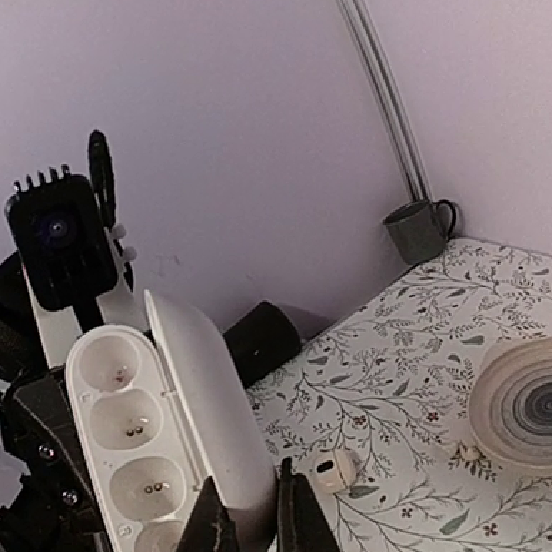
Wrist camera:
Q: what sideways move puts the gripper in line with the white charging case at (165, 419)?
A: Left 2.0 centimetres
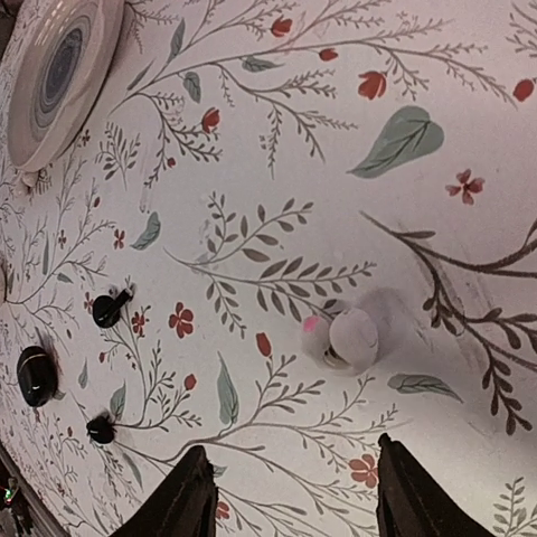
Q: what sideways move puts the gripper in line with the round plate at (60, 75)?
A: Left 18.9 centimetres
